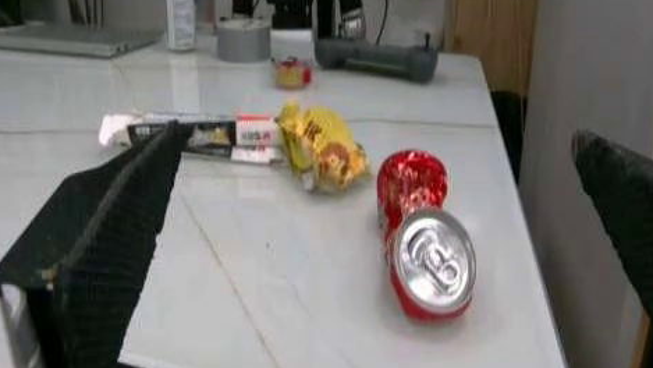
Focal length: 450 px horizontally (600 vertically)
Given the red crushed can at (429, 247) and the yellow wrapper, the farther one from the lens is the yellow wrapper.
